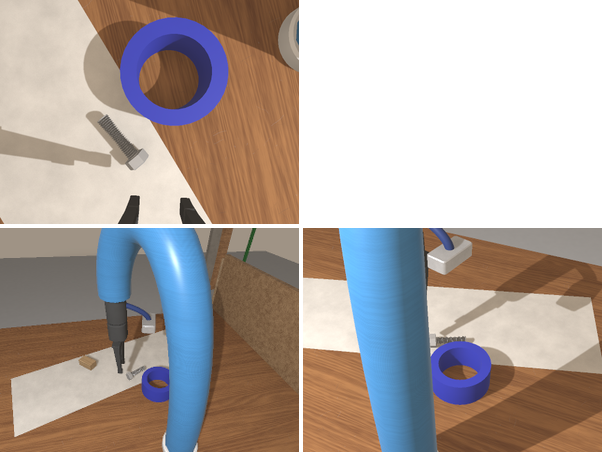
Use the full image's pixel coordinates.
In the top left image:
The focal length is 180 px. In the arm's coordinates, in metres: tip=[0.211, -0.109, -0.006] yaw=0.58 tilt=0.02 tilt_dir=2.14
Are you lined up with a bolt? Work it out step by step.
Bolt: at (126, 145)
Spot straight below the gripper: (155, 173)
Offset right in the picture ≈ -0.038 m
Offset up in the picture ≈ 0.037 m
Picture right, in the arm's axes = (cos(yaw), sin(yaw)) = (cos(0.58), sin(0.58)) = (0.836, 0.548)
Picture up, in the arm's axes = (-sin(yaw), cos(yaw)) = (-0.548, 0.836)
Move = offset right × picture right + offset up × picture up = -0.038 × (0.836, 0.548) + 0.037 × (-0.548, 0.836) = (-0.052, 0.010) m
New position = tip + move = (0.211, -0.109) + (-0.052, 0.010) = (0.159, -0.099) m
Length of the move = √((-0.052)² + 0.010²) = 0.053 m
Lined up (within 0.02 m)? 0.053 ≥ 0.02, so no
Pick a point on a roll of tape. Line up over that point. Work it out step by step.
Roll of tape: at (188, 45)
Spot straight below the gripper: (155, 173)
Offset right in the picture ≈ 0.027 m
Offset up in the picture ≈ 0.154 m
Picture right, in the arm's axes = (cos(yaw), sin(yaw)) = (cos(0.58), sin(0.58)) = (0.836, 0.548)
Picture up, in the arm's axes = (-sin(yaw), cos(yaw)) = (-0.548, 0.836)
Move = offset right × picture right + offset up × picture up = 0.027 × (0.836, 0.548) + 0.154 × (-0.548, 0.836) = (-0.062, 0.144) m
New position = tip + move = (0.211, -0.109) + (-0.062, 0.144) = (0.149, 0.035) m
Length of the move = √((-0.062)² + 0.144²) = 0.157 m
Lined up to begin with (within 0.02 m)? 0.157 ≥ 0.02, so no
